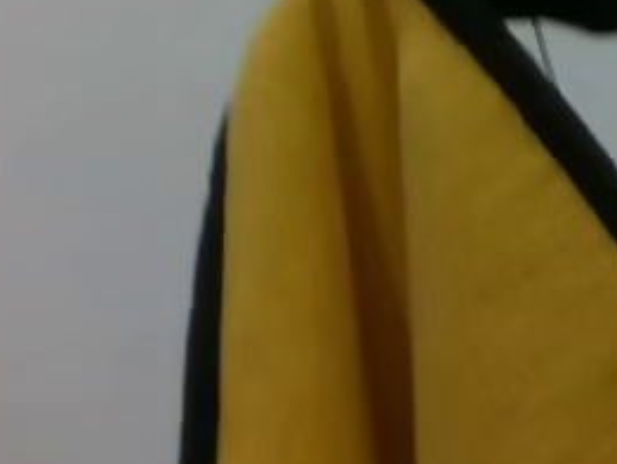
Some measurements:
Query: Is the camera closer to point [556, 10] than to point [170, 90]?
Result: Yes.
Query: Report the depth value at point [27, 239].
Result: 51.4 centimetres.
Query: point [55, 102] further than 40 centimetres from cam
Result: Yes.
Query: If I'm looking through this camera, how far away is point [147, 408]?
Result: 51.5 centimetres.
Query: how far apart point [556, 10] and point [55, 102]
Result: 27.9 centimetres.
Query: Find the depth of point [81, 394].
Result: 50.8 centimetres.
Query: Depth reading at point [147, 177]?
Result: 53.9 centimetres.
